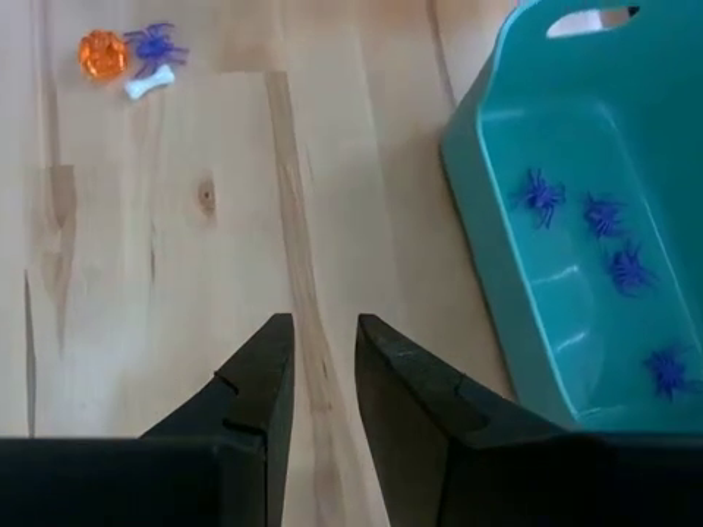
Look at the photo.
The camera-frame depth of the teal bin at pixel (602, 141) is 10.6 inches.
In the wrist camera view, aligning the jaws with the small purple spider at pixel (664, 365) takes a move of 7.4 inches right and 3.3 inches down.
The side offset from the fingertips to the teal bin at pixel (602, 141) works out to 6.7 inches right.
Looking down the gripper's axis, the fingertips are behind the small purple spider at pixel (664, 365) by 4.6 inches.
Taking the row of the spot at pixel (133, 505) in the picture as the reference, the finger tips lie above it.
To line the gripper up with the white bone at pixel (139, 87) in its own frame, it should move 3.3 inches left and 2.1 inches up.
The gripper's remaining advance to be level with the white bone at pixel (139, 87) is 6.0 inches.
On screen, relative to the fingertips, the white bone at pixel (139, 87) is higher.
